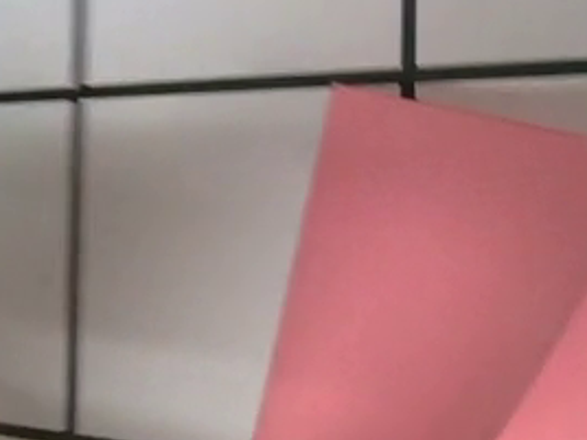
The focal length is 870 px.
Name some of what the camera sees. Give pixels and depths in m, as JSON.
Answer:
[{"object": "paper", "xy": [498, 311], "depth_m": 0.200}]

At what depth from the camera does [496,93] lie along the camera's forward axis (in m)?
0.200

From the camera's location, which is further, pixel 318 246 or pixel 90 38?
pixel 90 38

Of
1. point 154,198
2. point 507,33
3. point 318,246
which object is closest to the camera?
point 507,33

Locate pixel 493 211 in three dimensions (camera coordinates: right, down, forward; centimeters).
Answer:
(4.7, -0.2, 20.1)

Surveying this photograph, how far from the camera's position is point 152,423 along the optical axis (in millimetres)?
240

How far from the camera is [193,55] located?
0.773 ft

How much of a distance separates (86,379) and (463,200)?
12.1cm

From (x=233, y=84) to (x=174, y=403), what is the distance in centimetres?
8.8

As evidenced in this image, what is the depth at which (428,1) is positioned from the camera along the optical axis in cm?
20.7

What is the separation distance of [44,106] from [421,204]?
119 millimetres

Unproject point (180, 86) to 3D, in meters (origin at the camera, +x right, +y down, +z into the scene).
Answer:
(-0.031, -0.037, 0.238)

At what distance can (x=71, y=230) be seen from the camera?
9.95 inches

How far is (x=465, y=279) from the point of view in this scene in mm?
204

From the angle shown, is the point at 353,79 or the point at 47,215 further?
the point at 47,215

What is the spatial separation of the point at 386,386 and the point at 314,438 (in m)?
0.024

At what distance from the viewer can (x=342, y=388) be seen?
8.51 inches

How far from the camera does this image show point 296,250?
0.222 metres
